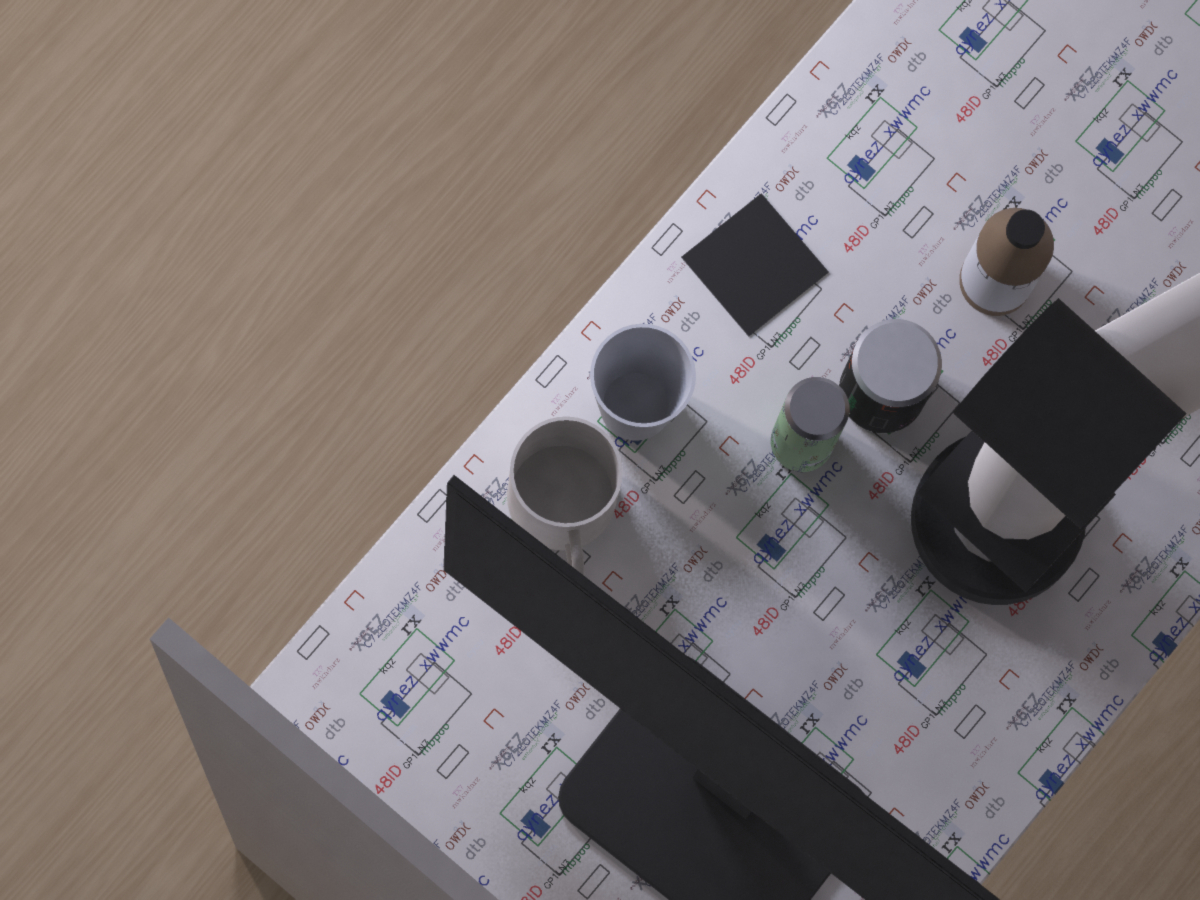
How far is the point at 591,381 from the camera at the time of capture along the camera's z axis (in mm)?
3164

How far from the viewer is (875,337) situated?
3185mm

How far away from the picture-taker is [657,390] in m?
3.276

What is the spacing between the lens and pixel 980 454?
9.893ft

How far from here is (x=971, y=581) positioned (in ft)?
10.573

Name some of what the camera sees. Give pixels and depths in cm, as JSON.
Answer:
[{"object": "cup", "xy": [641, 380], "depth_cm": 327.7}, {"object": "can", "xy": [809, 424], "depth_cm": 314.2}]

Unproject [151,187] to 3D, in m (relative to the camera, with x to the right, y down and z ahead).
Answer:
(-0.480, -0.281, 4.170)

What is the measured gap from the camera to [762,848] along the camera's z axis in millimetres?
3194

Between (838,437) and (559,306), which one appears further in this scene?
(559,306)

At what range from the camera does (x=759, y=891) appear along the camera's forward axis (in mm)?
3186

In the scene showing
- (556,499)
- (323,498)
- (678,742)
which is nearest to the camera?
(678,742)

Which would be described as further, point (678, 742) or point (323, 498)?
point (323, 498)

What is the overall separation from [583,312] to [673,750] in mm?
381

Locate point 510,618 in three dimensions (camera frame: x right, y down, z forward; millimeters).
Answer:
(-71, 133, 3077)

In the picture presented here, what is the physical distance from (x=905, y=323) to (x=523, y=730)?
460mm

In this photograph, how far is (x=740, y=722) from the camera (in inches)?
109.22

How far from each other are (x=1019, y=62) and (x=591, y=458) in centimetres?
51.1

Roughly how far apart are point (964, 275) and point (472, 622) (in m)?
0.507
